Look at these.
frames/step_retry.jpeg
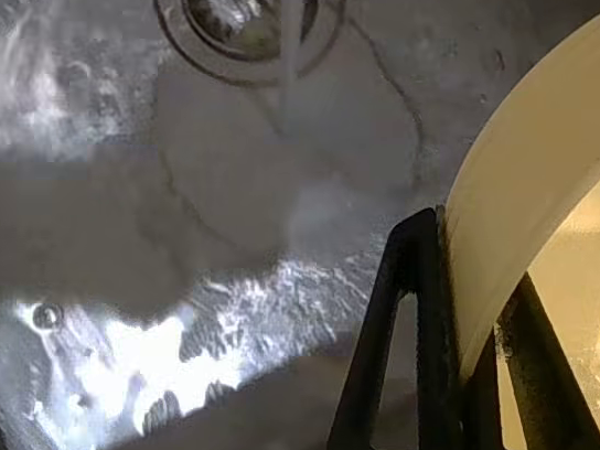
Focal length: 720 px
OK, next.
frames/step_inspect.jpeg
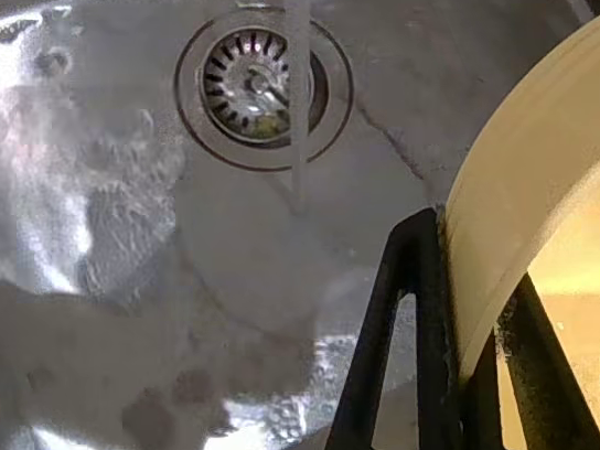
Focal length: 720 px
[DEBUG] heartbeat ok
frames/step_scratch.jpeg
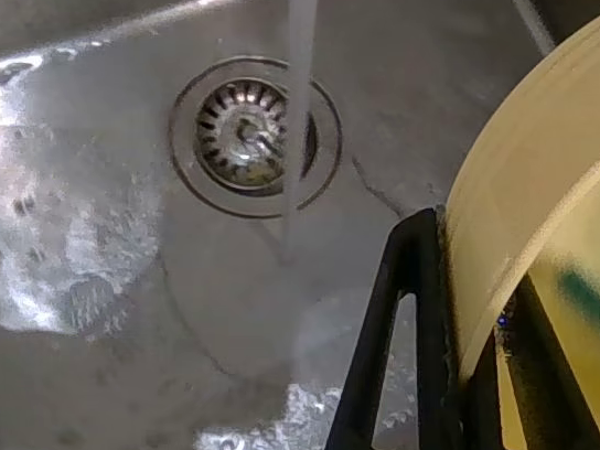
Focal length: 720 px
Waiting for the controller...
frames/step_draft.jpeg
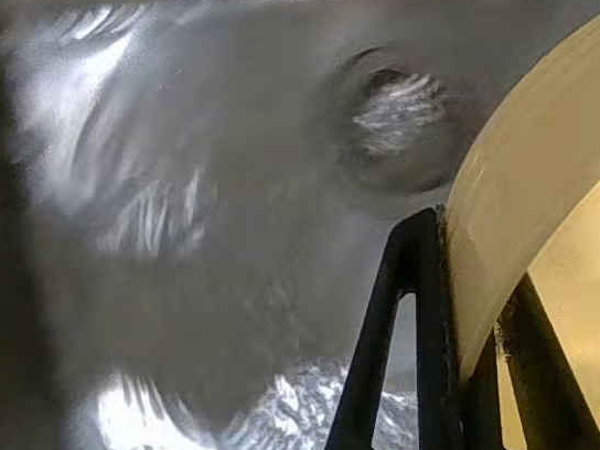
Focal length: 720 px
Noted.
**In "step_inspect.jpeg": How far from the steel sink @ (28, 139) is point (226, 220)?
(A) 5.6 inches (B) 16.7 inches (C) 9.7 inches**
(A)

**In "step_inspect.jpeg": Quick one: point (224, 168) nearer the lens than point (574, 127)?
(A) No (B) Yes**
(A)

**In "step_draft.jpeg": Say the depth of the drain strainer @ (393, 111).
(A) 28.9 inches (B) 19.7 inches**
(B)

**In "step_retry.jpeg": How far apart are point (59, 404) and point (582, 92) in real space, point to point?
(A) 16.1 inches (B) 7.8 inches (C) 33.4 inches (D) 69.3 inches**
(A)

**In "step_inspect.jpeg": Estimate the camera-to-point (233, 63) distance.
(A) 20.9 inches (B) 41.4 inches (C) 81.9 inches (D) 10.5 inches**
(A)

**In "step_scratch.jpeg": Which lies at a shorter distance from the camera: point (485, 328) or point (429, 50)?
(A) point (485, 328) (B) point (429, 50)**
(A)

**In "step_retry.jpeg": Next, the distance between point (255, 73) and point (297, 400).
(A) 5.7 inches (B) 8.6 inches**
(B)

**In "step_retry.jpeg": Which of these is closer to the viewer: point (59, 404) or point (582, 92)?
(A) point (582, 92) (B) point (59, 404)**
(A)

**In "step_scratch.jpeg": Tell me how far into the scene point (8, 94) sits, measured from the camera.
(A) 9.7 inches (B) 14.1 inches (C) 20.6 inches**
(C)

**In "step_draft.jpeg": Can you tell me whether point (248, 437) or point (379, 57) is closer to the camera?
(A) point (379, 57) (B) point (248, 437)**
(B)

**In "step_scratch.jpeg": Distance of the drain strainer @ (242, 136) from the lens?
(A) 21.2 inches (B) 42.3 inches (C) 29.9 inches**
(A)

